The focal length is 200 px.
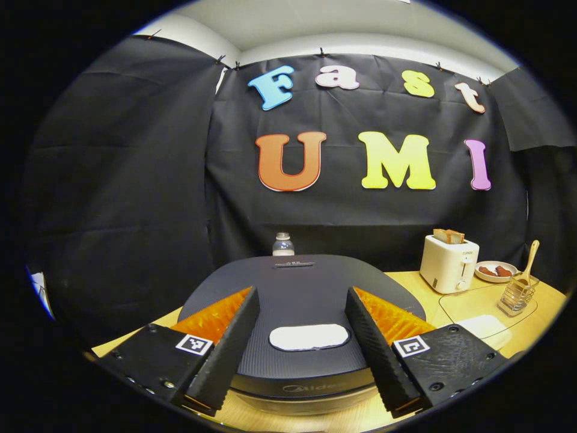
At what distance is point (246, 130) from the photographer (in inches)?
32.24

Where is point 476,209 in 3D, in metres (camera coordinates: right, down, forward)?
(0.872, -0.043, 0.572)

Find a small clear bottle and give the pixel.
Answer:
[282, 245]

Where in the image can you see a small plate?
(491, 267)

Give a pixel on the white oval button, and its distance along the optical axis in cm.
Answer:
[309, 337], 10.5 cm

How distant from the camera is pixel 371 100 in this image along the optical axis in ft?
2.28

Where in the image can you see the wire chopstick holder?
(515,294)

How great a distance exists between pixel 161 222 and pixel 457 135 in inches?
55.37

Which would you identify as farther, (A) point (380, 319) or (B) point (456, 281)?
(B) point (456, 281)

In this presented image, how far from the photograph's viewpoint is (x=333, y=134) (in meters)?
0.74

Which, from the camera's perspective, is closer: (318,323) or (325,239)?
(318,323)

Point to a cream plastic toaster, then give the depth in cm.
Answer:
(448, 263), 35.6 cm

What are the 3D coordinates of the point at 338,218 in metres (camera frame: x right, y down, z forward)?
(0.196, 0.007, 0.743)

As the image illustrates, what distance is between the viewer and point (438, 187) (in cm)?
63.6

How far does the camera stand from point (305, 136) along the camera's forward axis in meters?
0.76

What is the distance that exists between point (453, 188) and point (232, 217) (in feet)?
3.31

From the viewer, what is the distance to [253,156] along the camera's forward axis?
2.655ft

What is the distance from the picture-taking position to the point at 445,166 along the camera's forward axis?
617 millimetres

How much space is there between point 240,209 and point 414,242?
763mm

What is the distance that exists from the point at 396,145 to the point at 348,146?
21.9cm

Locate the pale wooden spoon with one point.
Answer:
(531, 259)

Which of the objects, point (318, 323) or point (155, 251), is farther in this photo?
point (155, 251)

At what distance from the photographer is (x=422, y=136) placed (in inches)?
25.53
